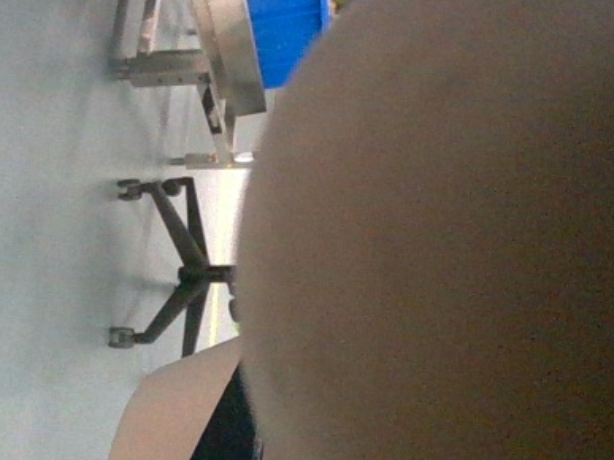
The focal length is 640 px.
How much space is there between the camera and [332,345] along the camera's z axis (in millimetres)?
64

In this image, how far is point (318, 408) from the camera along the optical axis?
6.6 cm

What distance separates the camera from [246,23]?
3.622ft

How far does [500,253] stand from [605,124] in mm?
14

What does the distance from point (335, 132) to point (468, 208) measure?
0.050 feet

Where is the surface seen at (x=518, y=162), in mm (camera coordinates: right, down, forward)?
(18, -6, 56)

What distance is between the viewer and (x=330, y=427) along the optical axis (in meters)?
0.065

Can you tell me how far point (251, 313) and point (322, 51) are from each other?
3.0 cm

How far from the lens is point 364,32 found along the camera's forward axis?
0.066 m

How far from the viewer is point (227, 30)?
1.114 m

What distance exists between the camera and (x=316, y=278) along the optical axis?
64 mm

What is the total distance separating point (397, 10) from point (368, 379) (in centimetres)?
3.7

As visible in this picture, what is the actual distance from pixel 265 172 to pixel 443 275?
2.3 cm

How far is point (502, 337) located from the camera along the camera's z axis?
0.186 feet

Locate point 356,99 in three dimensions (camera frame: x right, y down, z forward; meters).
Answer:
(0.005, -0.013, 0.063)

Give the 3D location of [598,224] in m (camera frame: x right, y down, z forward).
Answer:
(0.024, 0.000, 0.055)

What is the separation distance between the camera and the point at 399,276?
60mm
